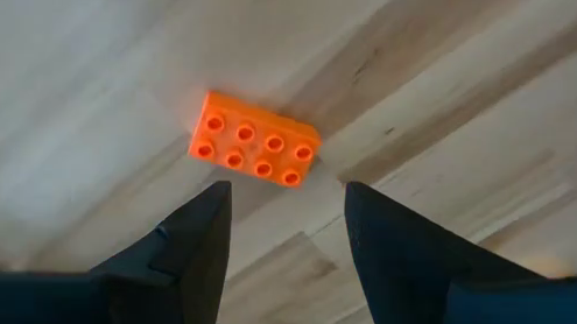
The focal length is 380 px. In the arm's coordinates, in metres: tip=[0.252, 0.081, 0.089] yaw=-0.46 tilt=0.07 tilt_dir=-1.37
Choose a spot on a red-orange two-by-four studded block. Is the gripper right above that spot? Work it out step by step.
Red-orange two-by-four studded block: pixel (248, 139)
Spot straight below the gripper: (272, 99)
Error right in the picture ≈ -0.013 m
Error up in the picture ≈ -0.015 m
Picture right, in the arm's axes = (cos(yaw), sin(yaw)) = (cos(-0.46), sin(-0.46)) = (0.896, -0.444)
Picture up, in the arm's axes = (-sin(yaw), cos(yaw)) = (0.444, 0.896)
Move = error right × picture right + error up × picture up = -0.013 × (0.896, -0.444) + (-0.015) × (0.444, 0.896) = (-0.018, -0.008) m
Goal = tip + move = (0.252, 0.081) + (-0.018, -0.008) = (0.234, 0.073) m
Length of the move = √((-0.018)² + (-0.008)²) = 0.01970 m
Lined up (within 0.02 m)? 0.01970 < 0.02, so yes
